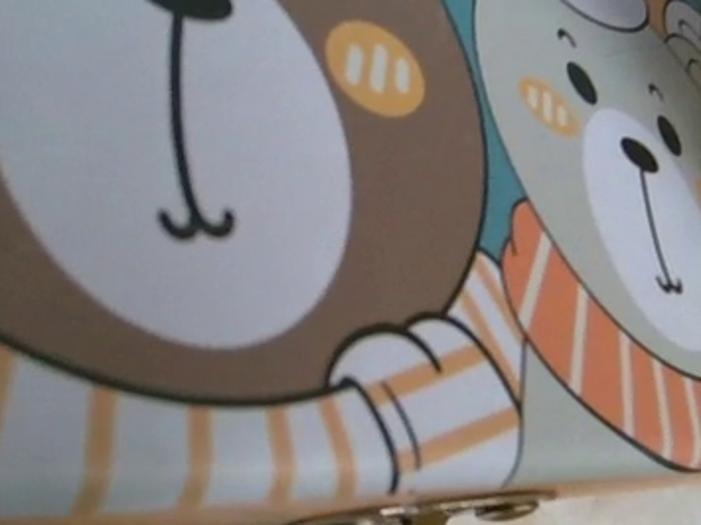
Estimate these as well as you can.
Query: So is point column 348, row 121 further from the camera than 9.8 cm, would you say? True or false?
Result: false
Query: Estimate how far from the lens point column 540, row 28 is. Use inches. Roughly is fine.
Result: roughly 3 in
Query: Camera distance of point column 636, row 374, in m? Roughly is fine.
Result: roughly 0.06 m
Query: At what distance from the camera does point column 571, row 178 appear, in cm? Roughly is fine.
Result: roughly 7 cm
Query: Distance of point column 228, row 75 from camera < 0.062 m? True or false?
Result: true
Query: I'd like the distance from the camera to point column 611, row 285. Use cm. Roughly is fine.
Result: roughly 7 cm
